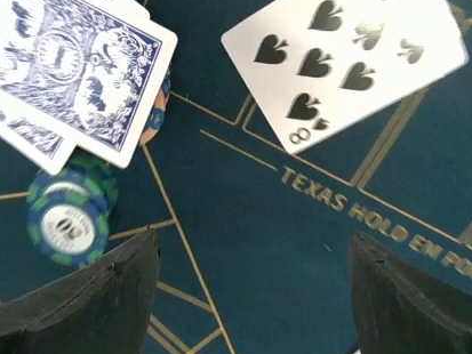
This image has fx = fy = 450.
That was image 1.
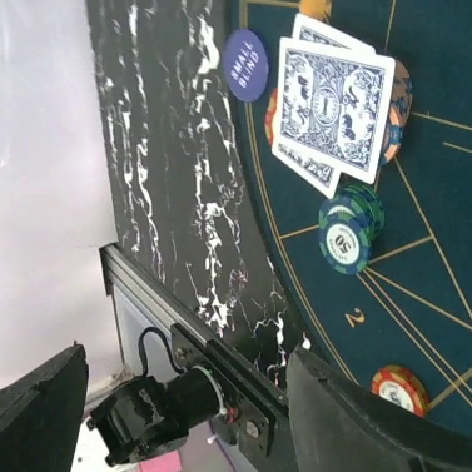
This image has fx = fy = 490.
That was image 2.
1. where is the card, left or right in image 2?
right
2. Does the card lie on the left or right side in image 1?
left
